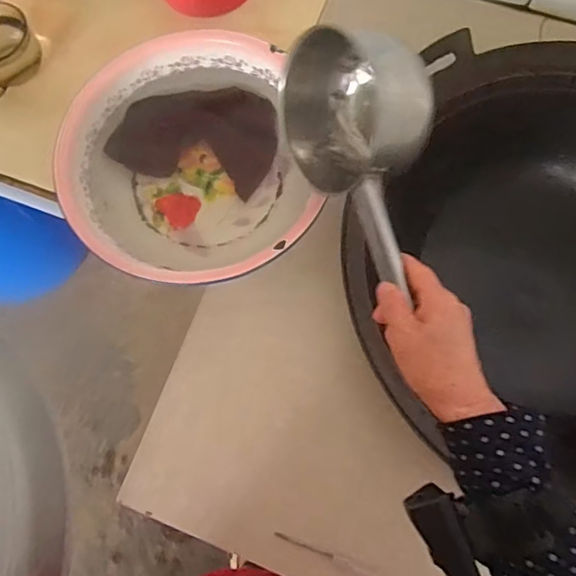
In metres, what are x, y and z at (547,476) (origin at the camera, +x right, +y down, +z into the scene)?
(0.170, 0.120, 0.360)

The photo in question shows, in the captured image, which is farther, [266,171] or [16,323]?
[16,323]

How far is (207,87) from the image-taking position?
0.690 m

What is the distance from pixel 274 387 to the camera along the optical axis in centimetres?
64.9

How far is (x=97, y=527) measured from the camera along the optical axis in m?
1.312

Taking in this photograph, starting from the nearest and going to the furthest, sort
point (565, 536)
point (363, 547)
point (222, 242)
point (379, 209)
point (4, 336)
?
point (565, 536)
point (379, 209)
point (363, 547)
point (222, 242)
point (4, 336)

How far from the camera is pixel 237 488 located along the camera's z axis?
624mm

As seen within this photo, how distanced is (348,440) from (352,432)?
0.010 m

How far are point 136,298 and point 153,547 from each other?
22.38 inches

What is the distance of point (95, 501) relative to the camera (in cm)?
132.1

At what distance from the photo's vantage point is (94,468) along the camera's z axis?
1303mm

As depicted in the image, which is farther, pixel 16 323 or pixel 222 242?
pixel 16 323

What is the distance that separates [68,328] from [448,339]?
1181mm

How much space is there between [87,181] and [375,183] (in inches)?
14.75

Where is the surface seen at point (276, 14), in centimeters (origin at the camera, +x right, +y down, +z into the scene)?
(-1.8, -42.6, 76.0)

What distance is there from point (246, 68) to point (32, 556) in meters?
0.584

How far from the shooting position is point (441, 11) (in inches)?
29.80

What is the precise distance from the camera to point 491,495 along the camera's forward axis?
368 mm

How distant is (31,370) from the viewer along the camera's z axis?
1320mm

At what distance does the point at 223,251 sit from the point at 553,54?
0.515 metres

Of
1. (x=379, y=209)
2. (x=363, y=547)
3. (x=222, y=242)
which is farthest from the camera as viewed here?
(x=222, y=242)

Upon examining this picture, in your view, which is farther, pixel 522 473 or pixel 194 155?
pixel 194 155

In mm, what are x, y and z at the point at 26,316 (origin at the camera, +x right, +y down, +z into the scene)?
(-674, 67, 1338)
